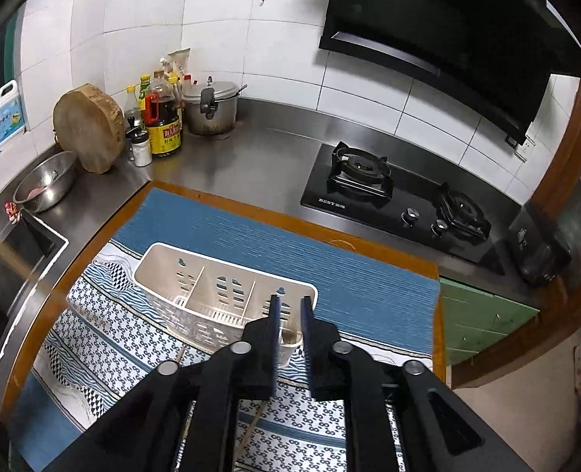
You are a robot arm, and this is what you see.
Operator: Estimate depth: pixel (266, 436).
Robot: Approx. 9.0 in
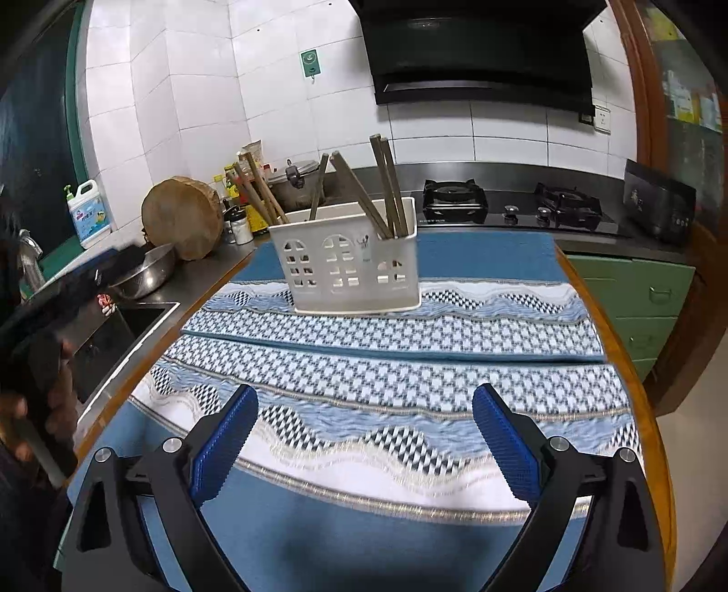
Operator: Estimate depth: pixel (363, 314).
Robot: Approx. 15.7 in
